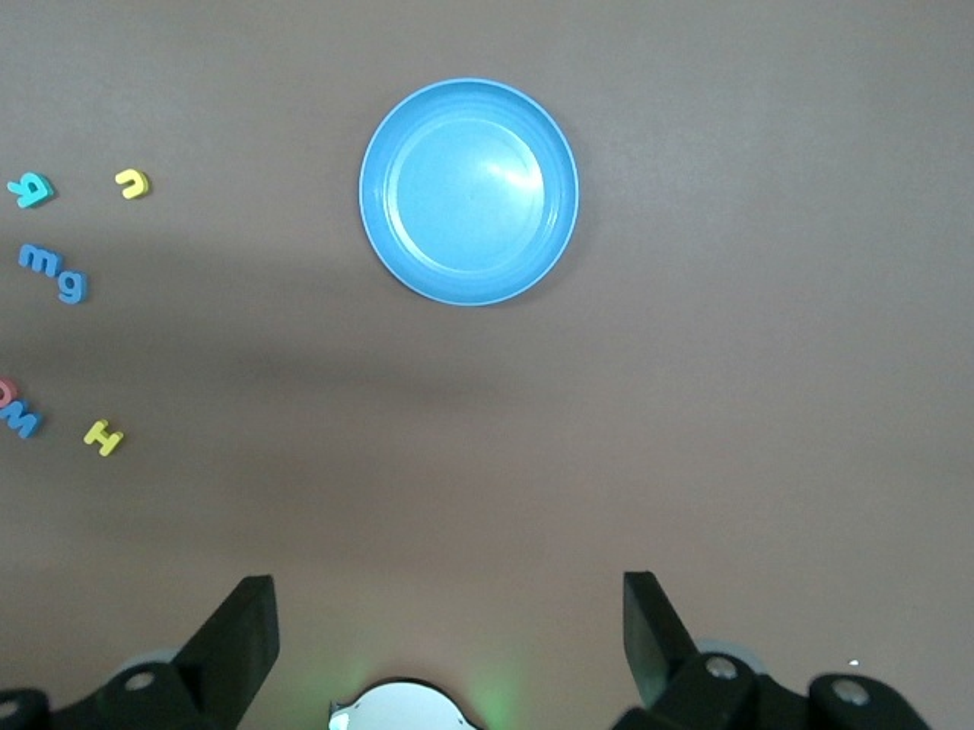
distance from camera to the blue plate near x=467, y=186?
~0.541 metres.
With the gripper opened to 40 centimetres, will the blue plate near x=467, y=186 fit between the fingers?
Yes.
